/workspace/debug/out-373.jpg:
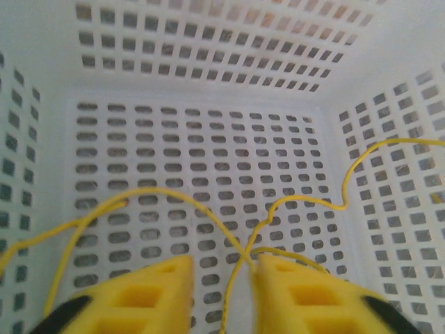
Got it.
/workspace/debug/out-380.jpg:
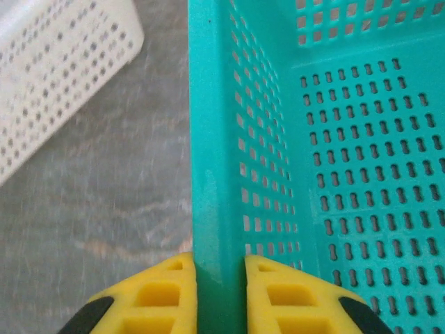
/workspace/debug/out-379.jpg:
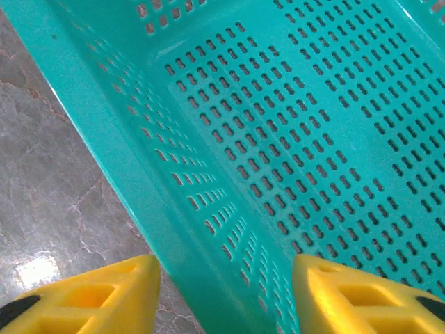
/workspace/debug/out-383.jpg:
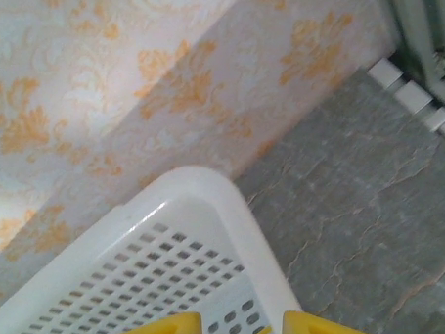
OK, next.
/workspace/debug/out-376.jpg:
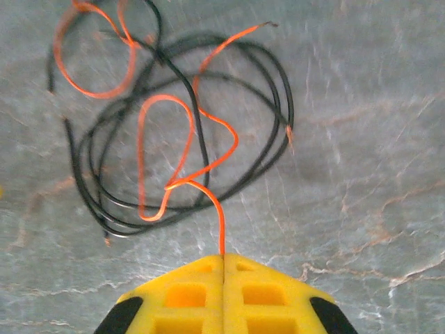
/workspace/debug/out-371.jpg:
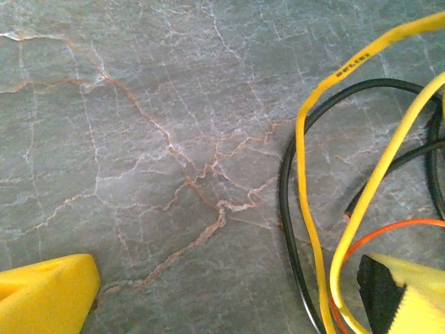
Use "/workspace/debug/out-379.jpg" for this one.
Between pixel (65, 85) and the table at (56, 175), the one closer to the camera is pixel (65, 85).
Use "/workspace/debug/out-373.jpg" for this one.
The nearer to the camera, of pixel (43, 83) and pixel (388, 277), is pixel (43, 83).
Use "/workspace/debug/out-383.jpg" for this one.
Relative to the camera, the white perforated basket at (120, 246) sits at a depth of 207 mm.
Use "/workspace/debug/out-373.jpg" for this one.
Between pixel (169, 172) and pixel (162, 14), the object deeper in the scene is pixel (169, 172).
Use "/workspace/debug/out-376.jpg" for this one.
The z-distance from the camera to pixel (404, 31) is 153 mm.
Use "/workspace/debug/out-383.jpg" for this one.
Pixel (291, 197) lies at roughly 267 mm from the camera.
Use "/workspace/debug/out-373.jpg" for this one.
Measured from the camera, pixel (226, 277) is 156 mm away.
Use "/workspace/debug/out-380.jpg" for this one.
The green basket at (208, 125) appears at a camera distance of 91 mm.
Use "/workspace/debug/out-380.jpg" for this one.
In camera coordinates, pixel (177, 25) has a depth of 248 mm.
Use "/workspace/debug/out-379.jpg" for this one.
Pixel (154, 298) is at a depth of 88 mm.
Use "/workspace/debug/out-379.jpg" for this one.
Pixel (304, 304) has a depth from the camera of 81 mm.
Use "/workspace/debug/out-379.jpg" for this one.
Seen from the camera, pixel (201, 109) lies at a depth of 194 mm.
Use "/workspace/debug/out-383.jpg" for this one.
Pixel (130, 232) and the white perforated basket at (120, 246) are 12 mm apart.
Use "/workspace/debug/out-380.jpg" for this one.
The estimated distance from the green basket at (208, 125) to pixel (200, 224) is 32 mm.
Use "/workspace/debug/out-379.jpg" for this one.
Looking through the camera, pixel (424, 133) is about 194 mm away.
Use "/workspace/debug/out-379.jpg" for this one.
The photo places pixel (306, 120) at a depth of 193 mm.
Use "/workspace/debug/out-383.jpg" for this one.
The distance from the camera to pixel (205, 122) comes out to 255 mm.
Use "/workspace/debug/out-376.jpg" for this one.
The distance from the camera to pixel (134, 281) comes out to 196 mm.
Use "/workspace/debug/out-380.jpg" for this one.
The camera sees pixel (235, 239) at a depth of 82 mm.
